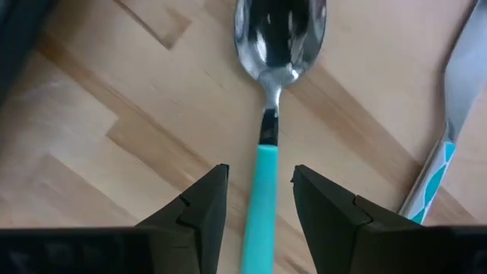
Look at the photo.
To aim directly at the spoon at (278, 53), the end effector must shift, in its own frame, up.
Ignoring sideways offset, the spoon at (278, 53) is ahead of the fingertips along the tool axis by 3 centimeters.
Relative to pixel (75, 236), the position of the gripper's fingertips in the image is higher.
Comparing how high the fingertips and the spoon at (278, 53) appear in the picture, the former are lower.
